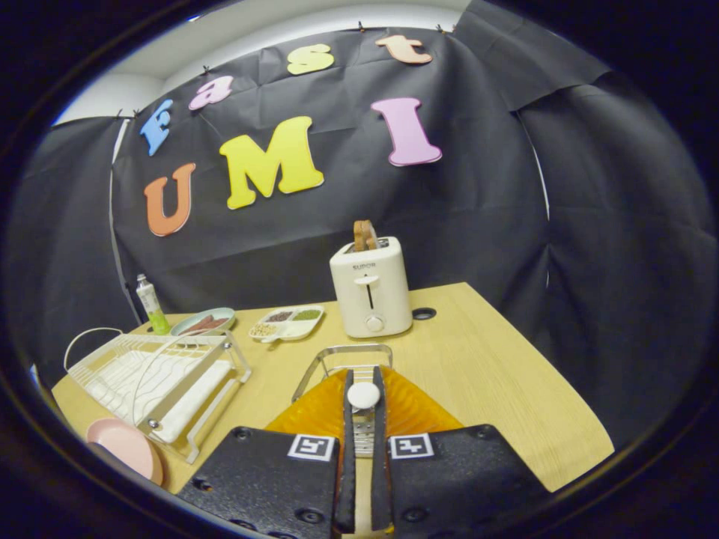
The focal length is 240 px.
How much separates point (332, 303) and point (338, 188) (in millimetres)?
375

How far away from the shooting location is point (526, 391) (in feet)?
0.60

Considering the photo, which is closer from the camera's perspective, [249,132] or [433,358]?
[433,358]

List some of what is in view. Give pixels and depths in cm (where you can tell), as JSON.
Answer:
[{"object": "orange ribbed basket", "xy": [414, 408]}, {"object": "pink plate", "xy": [126, 447]}, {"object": "white toaster", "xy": [371, 296], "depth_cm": 36.6}, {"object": "white dish rack", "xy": [156, 378]}, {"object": "metal handle", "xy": [358, 349]}, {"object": "small plate", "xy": [203, 322], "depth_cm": 57.1}]

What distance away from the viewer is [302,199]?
677mm

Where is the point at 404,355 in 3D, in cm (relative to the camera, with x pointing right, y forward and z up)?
(6.4, 32.6, -14.2)

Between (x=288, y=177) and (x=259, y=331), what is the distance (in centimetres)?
51.1

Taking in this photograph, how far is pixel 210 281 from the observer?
74.5cm

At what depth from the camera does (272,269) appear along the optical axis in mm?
724

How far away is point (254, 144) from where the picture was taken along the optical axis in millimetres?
644

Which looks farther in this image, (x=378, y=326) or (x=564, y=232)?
(x=564, y=232)

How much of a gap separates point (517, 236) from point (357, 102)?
706 millimetres

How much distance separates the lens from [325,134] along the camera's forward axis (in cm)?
63.0

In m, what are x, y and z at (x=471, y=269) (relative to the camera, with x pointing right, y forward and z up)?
(0.337, 0.673, 0.003)

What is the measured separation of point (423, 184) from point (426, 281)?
32.7 cm

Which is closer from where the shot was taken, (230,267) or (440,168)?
(440,168)

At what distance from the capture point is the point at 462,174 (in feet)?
2.03

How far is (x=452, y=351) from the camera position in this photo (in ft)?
1.02
